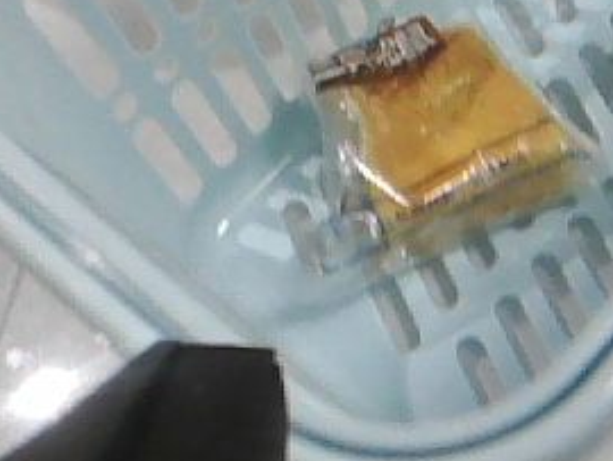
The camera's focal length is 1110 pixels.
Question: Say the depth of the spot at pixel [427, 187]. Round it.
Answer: 39 cm

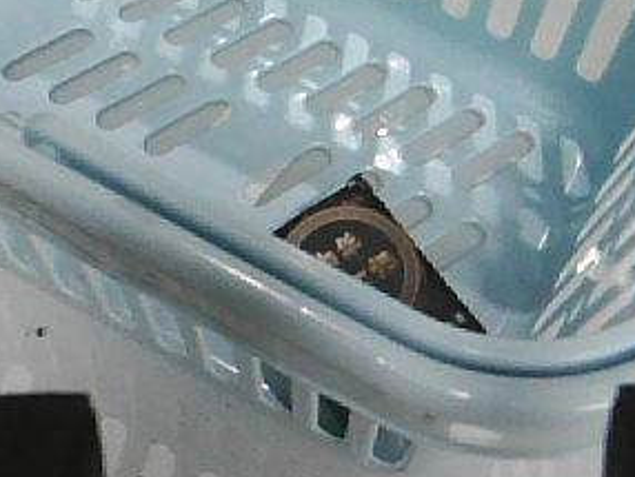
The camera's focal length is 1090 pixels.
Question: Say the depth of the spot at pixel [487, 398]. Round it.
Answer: 19 cm

